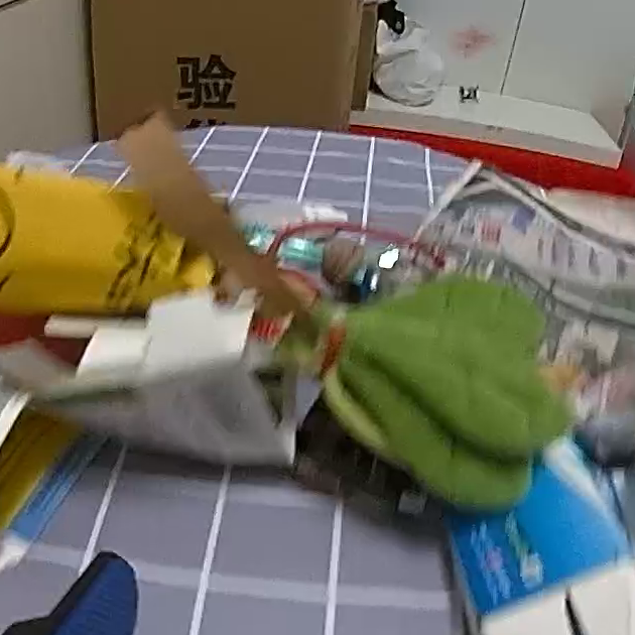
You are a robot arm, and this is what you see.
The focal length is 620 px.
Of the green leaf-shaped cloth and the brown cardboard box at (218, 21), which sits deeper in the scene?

brown cardboard box

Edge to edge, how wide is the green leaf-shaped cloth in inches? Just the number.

2.6

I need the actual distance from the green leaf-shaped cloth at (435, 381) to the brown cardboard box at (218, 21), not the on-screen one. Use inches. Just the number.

37.0

